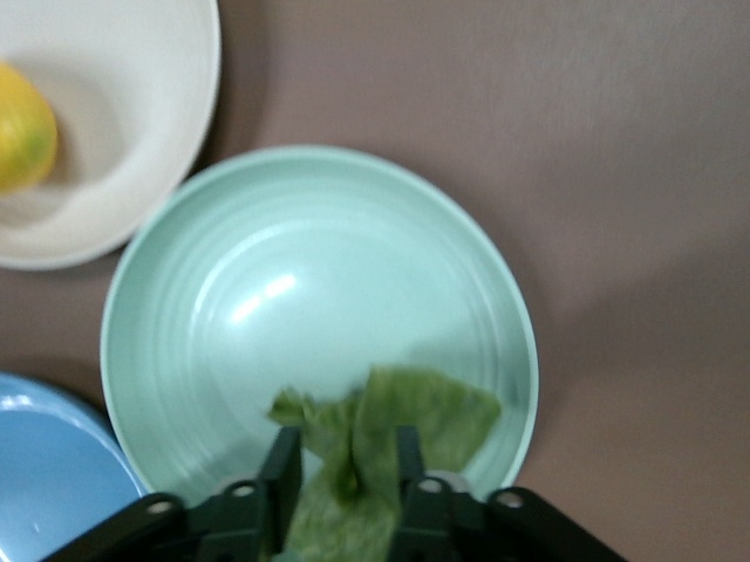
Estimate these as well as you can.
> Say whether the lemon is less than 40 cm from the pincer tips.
yes
